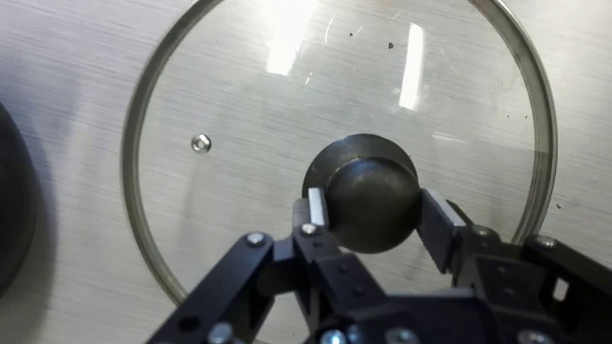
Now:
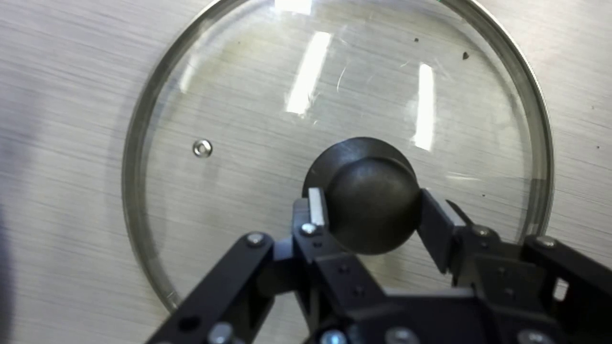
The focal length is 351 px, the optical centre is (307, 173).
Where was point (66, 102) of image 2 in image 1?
[95, 88]
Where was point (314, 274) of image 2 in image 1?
on the gripper
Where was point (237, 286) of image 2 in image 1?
on the gripper
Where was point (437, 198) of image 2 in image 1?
on the gripper
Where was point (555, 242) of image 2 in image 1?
on the gripper
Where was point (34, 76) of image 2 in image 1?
[73, 70]
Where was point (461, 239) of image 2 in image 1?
on the gripper
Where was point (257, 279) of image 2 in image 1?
on the gripper
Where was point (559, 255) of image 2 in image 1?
on the gripper
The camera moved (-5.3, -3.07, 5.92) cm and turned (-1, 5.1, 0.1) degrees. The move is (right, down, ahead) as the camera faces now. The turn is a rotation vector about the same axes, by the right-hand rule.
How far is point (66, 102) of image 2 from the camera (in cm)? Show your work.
Match in image 1: (95, 88)
Lens distortion: small
Corrected for the turn = (95, 88) rotated by (1, -5.1, -0.1) degrees = (49, 76)
Disparity in y = 76 - 102 = -26 px
Pixels from centre = 76 - 173 = -97 px
Depth = (focal length * move down - pixels from centre * move ahead) / disparity = (351 * (-3.07) - (-97) * 5.92) / (-26) = (-1077.57 - (-574.24)) / (-26) = -503.33 / (-26) = 19.4 cm
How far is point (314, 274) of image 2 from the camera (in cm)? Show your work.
Match in image 1: it moves with the camera, so can't triangulate
Depth: about 10.4 cm
